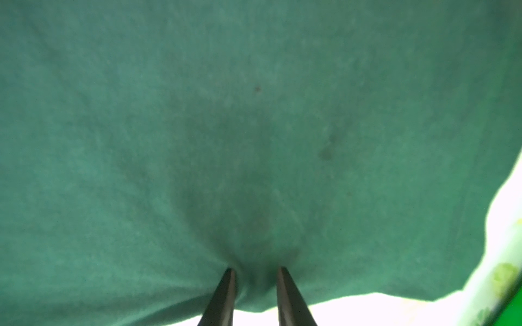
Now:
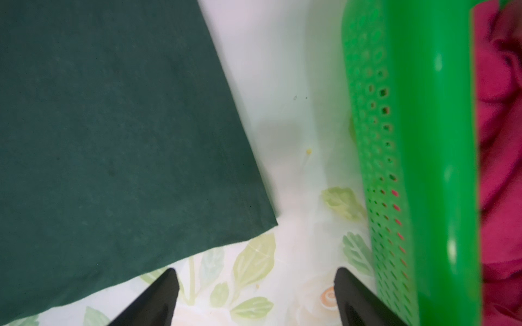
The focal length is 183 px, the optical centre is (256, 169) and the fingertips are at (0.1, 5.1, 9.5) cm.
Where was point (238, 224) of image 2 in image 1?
[430, 279]
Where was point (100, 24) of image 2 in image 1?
out of view
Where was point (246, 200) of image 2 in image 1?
[456, 255]
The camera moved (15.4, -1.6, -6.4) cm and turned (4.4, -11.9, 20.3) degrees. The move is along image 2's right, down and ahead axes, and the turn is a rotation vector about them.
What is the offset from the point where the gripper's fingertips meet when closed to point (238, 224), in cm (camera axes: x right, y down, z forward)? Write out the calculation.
Match in image 1: (430, 279)
Lens distortion: small
Corrected for the turn = (430, 279) rotated by (-4.4, 11.9, -20.3) degrees = (579, 236)
Shift in x = 579 − 238 = 341 px
Pixels from centre = 579 − 256 = 323 px
Depth = (focal length × move right − pixels from centre × move ahead) ÷ shift = (183 × 15.4 − 323 × (-6.4)) ÷ 341 = (2818.2 − (-2067.2)) ÷ 341 = 4885.4 ÷ 341 = 14.3 cm
Right of the camera ≈ -1.4 cm
Down from the camera ≈ 4.0 cm
Offset = (right, down, depth) − fingertips = (-1.4, 4.0, 14.3) − (0.1, 5.1, 9.5) = (-1.5, -1.1, 4.8) cm
Between the fingers? no
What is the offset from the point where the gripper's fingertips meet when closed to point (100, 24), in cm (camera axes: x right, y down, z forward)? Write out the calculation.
Match in image 1: out of view, so can't triangulate
Depth by eye ≈ 11.9 cm
Right of the camera ≈ -10.1 cm
Down from the camera ≈ -8.9 cm
Offset = (right, down, depth) − fingertips = (-10.1, -8.9, 11.9) − (0.1, 5.1, 9.5) = (-10.2, -14.0, 2.4) cm
Between the fingers? no
